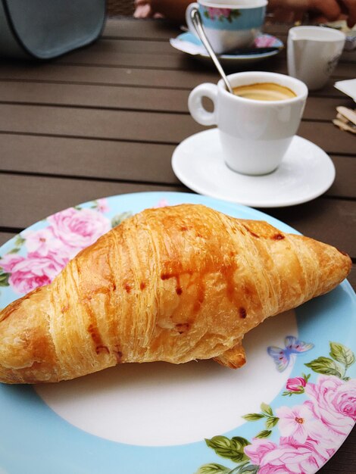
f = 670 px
Q1. What's the camera's distance to the white ceramic espresso cup at (x=251, y=121)?
A) 50 centimetres B) 27 centimetres
A1. A)

Q2. Give me the range from the camera to the metal spoon.
A) 133 centimetres B) 89 centimetres C) 59 centimetres
A2. C)

Q3. Do you think the surface at (x=3, y=397) or the white saucer at (x=254, y=190) is closer to the camera?
A) the surface at (x=3, y=397) B) the white saucer at (x=254, y=190)
A3. A)

